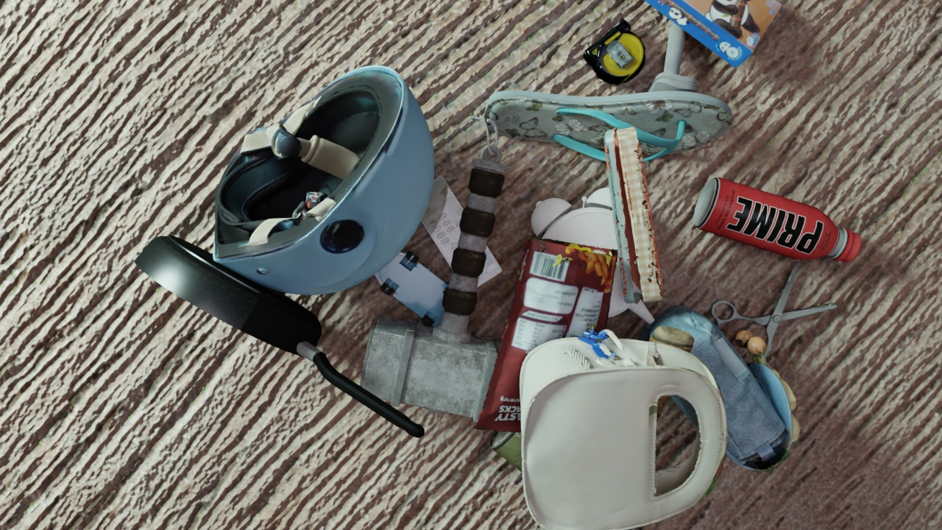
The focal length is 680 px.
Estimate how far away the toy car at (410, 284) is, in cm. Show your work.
Opposite edges: (381, 269), (440, 322)
Actual size across the view ≈ 9.3 cm
Apparent size = √((440 − 381)² + (322 − 269)²) = 79 px
Depth = focal length × actual size / apparent size = 680 × 9.3 / 79 = 80.1 cm
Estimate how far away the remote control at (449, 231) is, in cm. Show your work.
Opposite edges: (434, 179), (495, 276)
Actual size across the view ≈ 13.5 cm
Apparent size = √((495 − 434)² + (276 − 179)²) = 115 px
Depth = focal length × actual size / apparent size = 680 × 13.5 / 115 = 79.8 cm
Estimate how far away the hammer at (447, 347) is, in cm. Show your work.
Opposite edges: (491, 119), (409, 404)
Actual size across the view ≈ 32.5 cm
Apparent size = √((491 − 409)² + (404 − 119)²) = 297 px
Depth = focal length × actual size / apparent size = 680 × 32.5 / 297 = 74.4 cm
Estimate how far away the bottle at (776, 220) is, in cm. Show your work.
Opposite edges: (697, 199), (859, 250)
Actual size across the view ≈ 19.3 cm
Apparent size = √((859 − 697)² + (250 − 199)²) = 170 px
Depth = focal length × actual size / apparent size = 680 × 19.3 / 170 = 77.2 cm
